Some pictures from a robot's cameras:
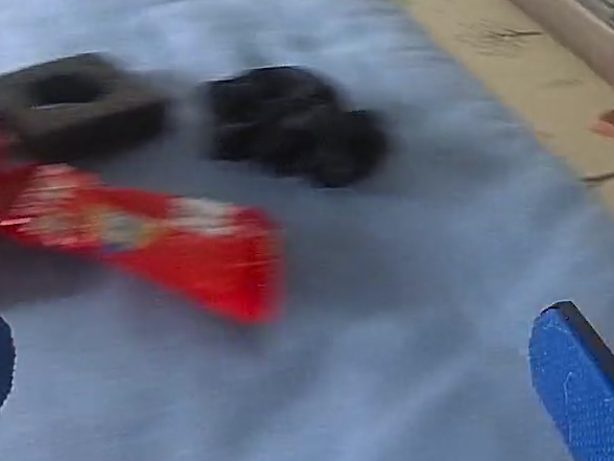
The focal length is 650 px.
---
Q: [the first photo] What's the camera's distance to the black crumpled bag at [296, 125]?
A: Its depth is about 24.9 cm.
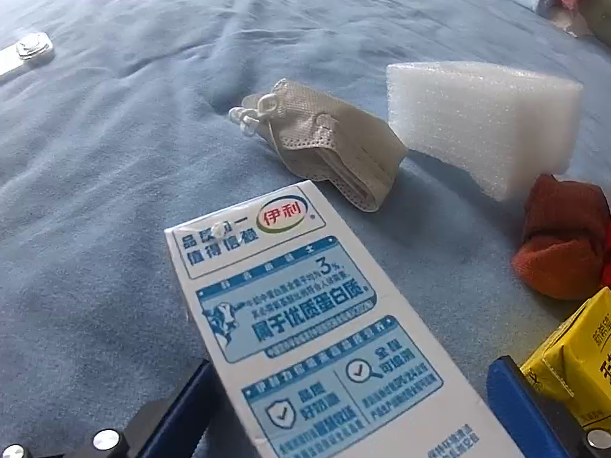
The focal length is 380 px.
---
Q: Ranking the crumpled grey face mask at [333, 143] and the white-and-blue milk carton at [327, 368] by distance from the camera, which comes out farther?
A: The crumpled grey face mask is the more distant one.
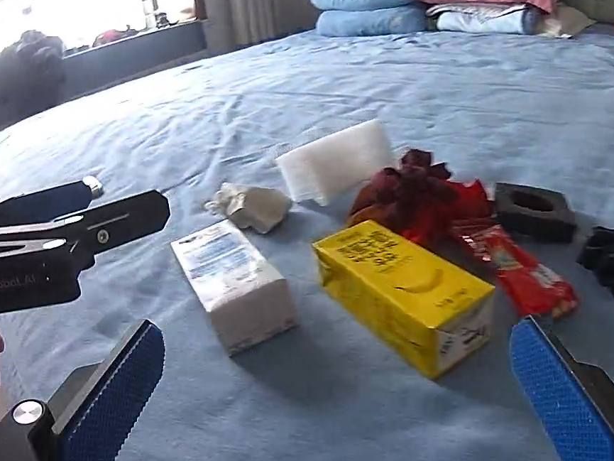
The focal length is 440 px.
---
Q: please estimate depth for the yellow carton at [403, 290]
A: The yellow carton at [403, 290] sits about 23.5 cm away.
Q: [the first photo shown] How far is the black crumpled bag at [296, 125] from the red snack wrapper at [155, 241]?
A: About 7.3 cm apart.
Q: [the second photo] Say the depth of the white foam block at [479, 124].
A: It's about 15.5 cm away.
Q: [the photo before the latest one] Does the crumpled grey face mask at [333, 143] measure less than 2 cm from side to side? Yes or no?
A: no
